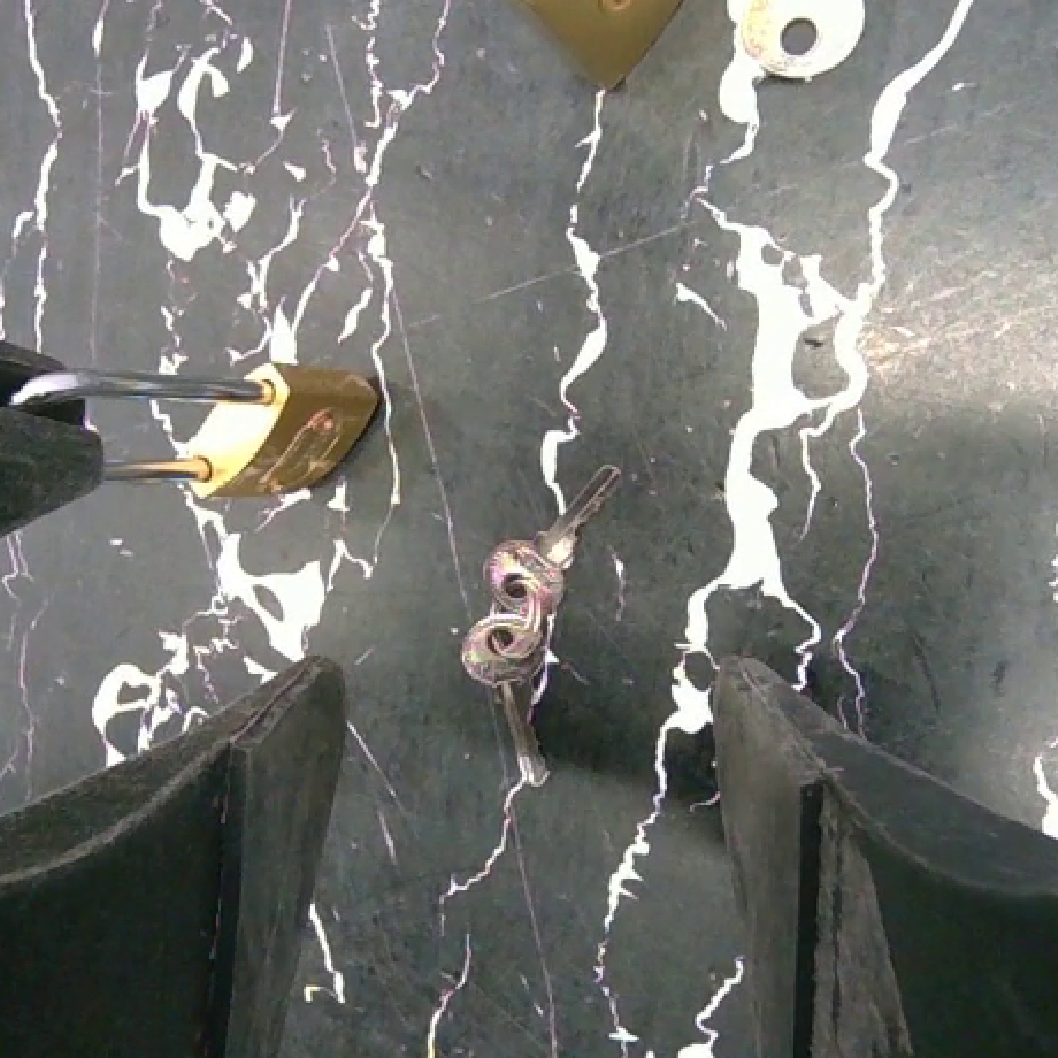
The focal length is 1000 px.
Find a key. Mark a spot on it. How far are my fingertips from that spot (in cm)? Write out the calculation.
Where the fingertips would meet: at (523, 680), depth ≈ 14.9 cm
Key: at (511, 691), depth ≈ 19.5 cm
Ahead = object depth - fingertip depth = 19.5 - 14.9 = 4.6 cm
Right of the fingertips ≈ -0.5 cm
Down from the fingertips ≈ 0.8 cm
Straight-line distance = √(ahead² + right² + down²) = √(4.6² + (-0.5)² + 0.8²) = 4.7 cm
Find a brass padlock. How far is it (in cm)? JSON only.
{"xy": [286, 424], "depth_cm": 17.8}
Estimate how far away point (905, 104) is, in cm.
16.1
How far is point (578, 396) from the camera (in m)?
0.185
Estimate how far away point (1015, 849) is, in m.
0.075
